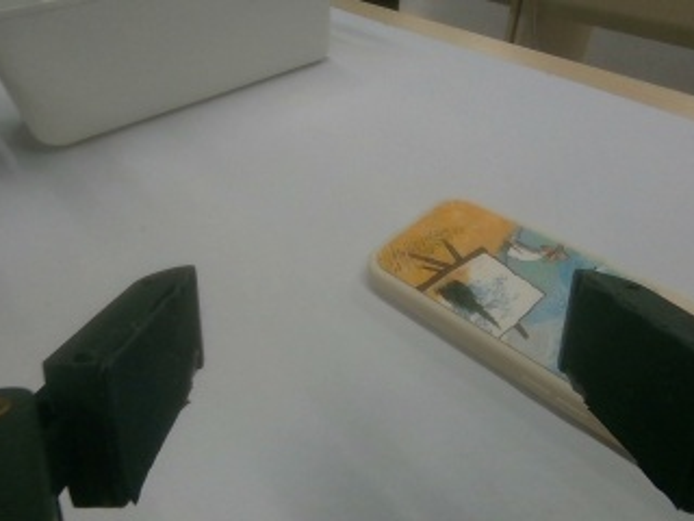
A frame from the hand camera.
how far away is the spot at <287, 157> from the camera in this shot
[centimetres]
32.6
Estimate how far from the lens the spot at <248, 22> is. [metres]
0.371
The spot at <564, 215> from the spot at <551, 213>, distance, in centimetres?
0.7
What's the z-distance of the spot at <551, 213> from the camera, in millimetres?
276
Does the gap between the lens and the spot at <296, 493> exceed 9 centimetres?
Yes.
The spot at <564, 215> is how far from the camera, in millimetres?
274
